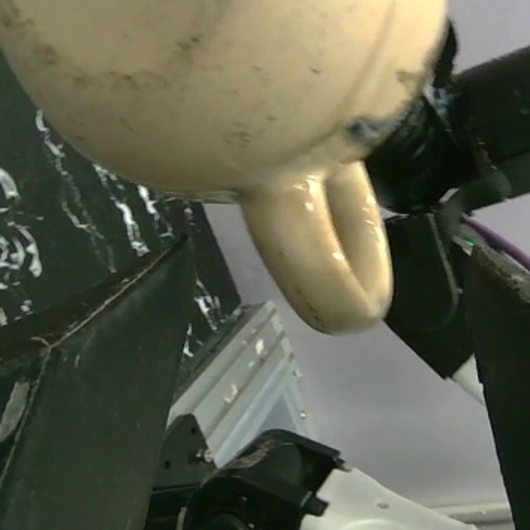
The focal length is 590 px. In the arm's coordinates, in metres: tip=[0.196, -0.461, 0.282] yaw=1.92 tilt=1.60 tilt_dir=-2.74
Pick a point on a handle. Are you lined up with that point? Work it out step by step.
Handle: at (322, 255)
Where the gripper would land if lowered vertically: (326, 258)
Gap right in the picture ≈ -0.019 m
Gap up in the picture ≈ -0.015 m
Picture right, in the arm's axes = (cos(yaw), sin(yaw)) = (cos(1.92), sin(1.92)) = (-0.342, 0.940)
Picture up, in the arm's axes = (-sin(yaw), cos(yaw)) = (-0.940, -0.342)
Move = gap right * picture right + gap up * picture up = -0.019 * (-0.342, 0.940) + (-0.015) * (-0.940, -0.342) = (0.021, -0.013) m
New position = tip + move = (0.196, -0.461) + (0.021, -0.013) = (0.217, -0.474) m
Distance to move = sqrt(0.021^2 + (-0.013)^2) = 0.025 m
Lined up (within 0.02 m)? 0.025 >= 0.02, so no
